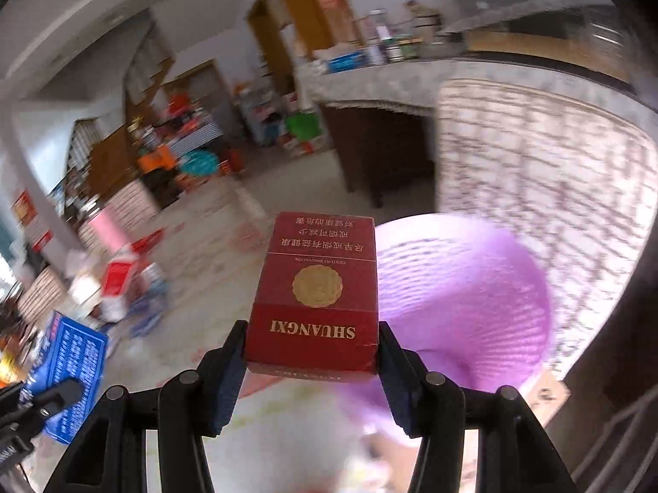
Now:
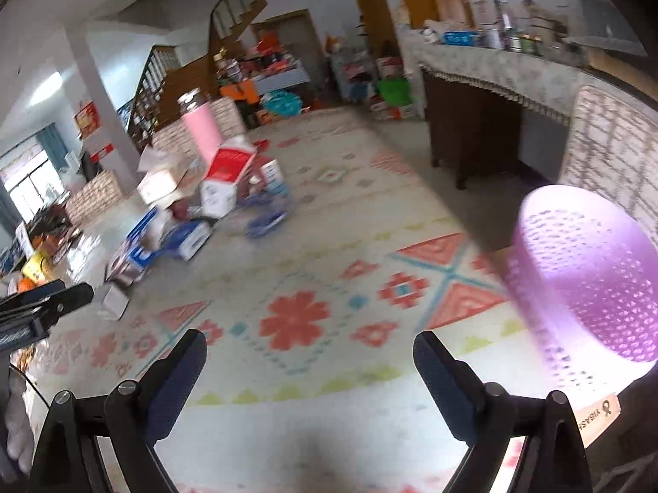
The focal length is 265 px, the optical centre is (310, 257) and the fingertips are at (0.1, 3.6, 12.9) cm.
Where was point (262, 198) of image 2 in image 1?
[142, 304]
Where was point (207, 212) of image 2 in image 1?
[112, 318]
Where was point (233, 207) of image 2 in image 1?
[127, 313]
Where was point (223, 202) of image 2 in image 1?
[119, 310]
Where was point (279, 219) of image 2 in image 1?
[155, 319]
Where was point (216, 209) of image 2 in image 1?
[117, 314]
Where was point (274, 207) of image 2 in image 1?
[150, 310]
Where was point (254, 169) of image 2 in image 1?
[137, 276]
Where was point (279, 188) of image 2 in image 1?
[160, 286]
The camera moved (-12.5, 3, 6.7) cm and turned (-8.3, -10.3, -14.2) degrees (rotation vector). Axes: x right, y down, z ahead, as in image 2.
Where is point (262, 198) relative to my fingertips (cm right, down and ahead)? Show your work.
Match in image 1: (142, 304)
Lens distortion: too large to triangulate
Estimated depth ≈ 28.7 cm
Right of the camera ≈ -5.4 cm
Down from the camera ≈ -6.5 cm
Offset = (right, down, depth) − fingertips = (-5.4, -6.5, 28.7) − (0.1, 3.6, 12.9) = (-5.5, -10.1, 15.8) cm
Between the fingers? no
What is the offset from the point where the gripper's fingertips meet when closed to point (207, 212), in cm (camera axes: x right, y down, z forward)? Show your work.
Match in image 1: (112, 318)
Lens distortion: too large to triangulate
Estimated depth ≈ 30.7 cm
Right of the camera ≈ -12.7 cm
Down from the camera ≈ -5.5 cm
Offset = (right, down, depth) − fingertips = (-12.7, -5.5, 30.7) − (0.1, 3.6, 12.9) = (-12.8, -9.1, 17.8) cm
Between the fingers? no
